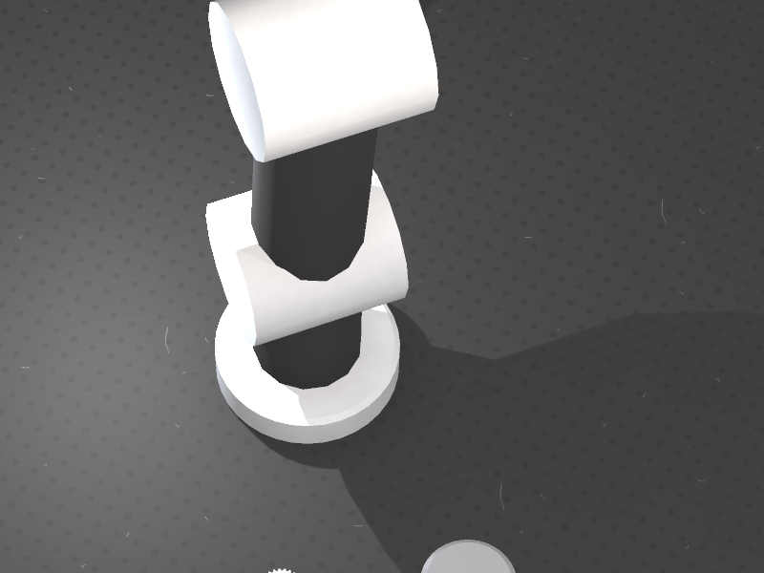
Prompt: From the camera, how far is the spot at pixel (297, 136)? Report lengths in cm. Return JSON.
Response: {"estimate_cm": 184}

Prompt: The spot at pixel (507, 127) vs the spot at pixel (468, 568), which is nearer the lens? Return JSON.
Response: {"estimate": "spot at pixel (468, 568)"}

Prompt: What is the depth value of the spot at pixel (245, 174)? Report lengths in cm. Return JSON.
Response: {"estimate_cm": 235}

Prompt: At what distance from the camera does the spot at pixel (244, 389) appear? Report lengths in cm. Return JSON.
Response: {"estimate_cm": 221}

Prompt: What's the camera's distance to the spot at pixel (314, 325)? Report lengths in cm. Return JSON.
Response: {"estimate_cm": 211}

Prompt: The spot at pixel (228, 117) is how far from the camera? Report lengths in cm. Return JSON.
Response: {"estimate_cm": 238}

